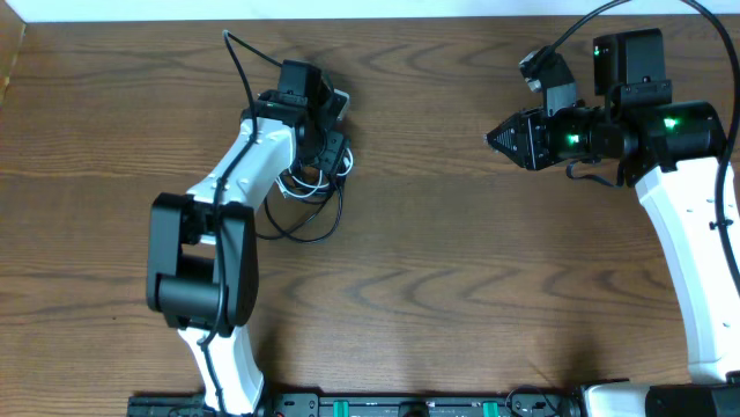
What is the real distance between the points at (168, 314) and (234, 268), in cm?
9.1
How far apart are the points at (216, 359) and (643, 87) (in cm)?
51.8
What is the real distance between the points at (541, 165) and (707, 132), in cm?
18.2
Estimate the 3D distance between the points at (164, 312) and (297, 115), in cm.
28.4
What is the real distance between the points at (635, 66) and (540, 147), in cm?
13.5
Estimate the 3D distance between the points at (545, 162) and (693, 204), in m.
0.196
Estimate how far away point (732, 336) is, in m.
0.398
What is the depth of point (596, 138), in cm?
55.4
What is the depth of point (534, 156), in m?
0.601
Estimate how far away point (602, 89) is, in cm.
53.7
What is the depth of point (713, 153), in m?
0.445
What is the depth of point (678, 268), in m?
0.447
